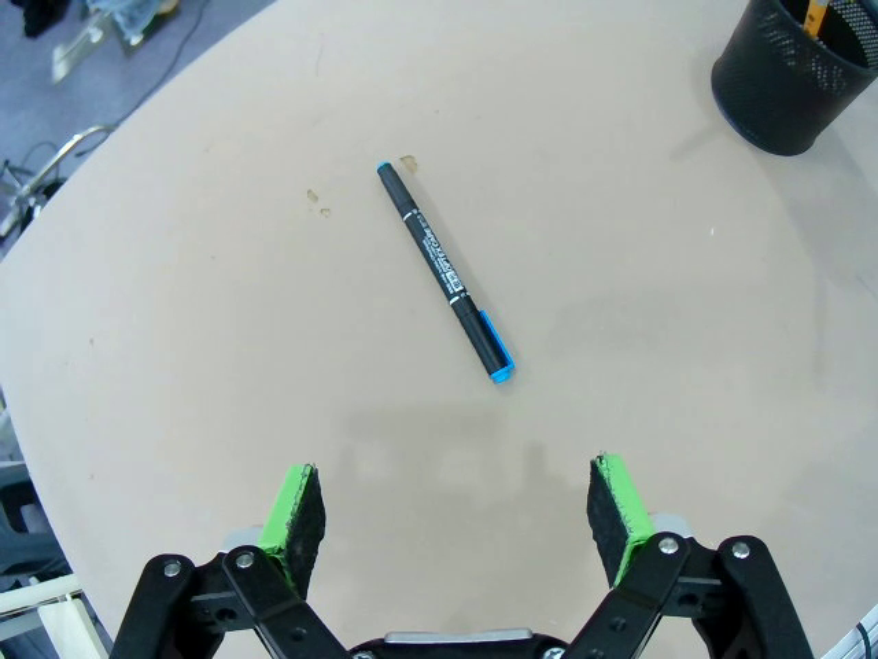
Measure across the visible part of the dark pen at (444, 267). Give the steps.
True size ≈ 13.0 cm
Opposite edges: (387, 163), (507, 380)
Size in pixels = √((507 - 387)² + (380 - 163)²) = 248 px
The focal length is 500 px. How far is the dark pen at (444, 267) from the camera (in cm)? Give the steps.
Distance from the camera = focal length · true size / size in pixels = 500 · 13.0 / 248 = 26.2 cm
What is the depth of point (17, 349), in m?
0.30
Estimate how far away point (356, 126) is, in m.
0.27
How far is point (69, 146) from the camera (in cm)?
113.5
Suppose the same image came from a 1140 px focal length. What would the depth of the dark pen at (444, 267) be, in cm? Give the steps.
Distance from the camera = focal length · true size / size in pixels = 1140 · 13.0 / 248 = 59.8 cm
